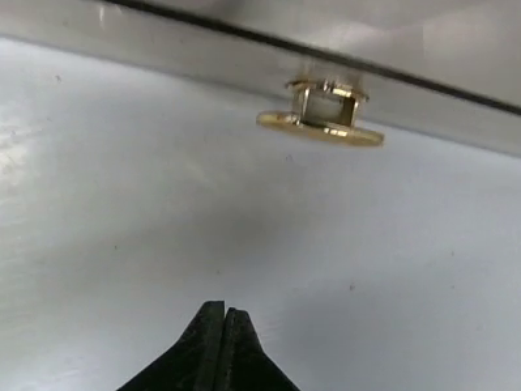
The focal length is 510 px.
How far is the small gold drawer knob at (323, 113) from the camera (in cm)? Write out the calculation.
Real span ≈ 1.8 cm
Edge pixels: (318, 139), (331, 82)
Apparent span = sqrt((331 - 318)^2 + (139 - 82)^2) = 58 px
Distance = focal length * real span / apparent span = 510 * 1.8 / 58 = 15.8 cm
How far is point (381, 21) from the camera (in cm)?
20.7
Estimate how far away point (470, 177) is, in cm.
23.5
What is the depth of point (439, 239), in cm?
23.6
